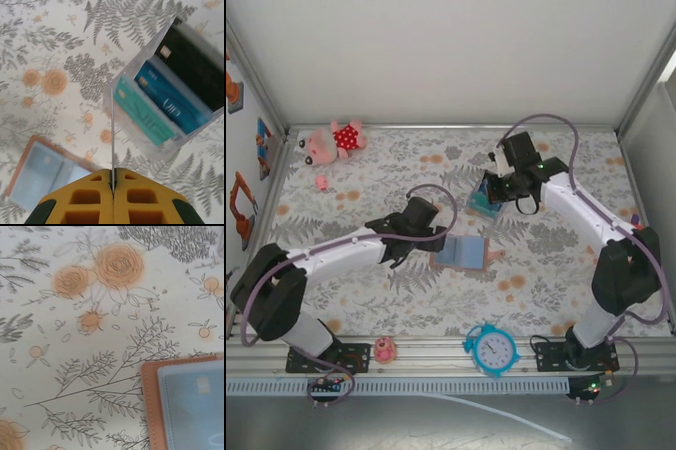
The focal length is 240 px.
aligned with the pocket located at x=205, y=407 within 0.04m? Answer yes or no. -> No
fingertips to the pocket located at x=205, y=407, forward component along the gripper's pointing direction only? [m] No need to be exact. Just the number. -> 0.06
